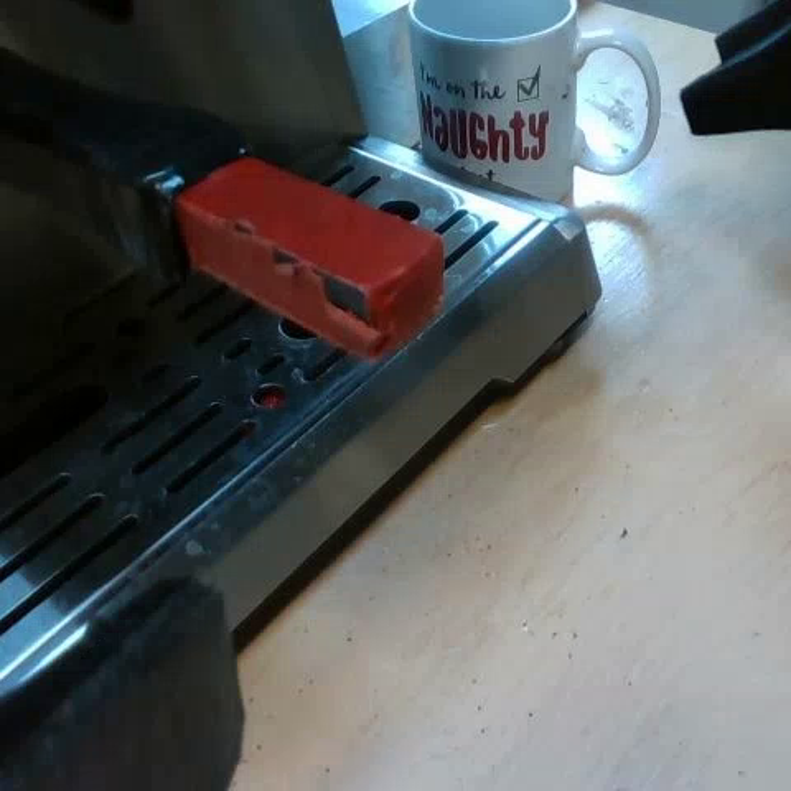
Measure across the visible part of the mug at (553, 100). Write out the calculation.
True size ≈ 11.9 cm
Endpoints: (419, 100), (659, 100)
Size in pixels = 659 - 419 = 240 px
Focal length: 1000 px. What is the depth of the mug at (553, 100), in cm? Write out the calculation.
Distance from the camera = focal length * true size / size in pixels = 1000 * 11.9 / 240 = 49.6 cm
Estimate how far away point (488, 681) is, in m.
0.327
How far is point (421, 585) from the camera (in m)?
0.354
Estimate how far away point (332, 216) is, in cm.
17.7
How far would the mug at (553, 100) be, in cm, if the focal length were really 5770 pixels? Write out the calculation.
Distance from the camera = focal length * true size / size in pixels = 5770 * 11.9 / 240 = 286.1 cm
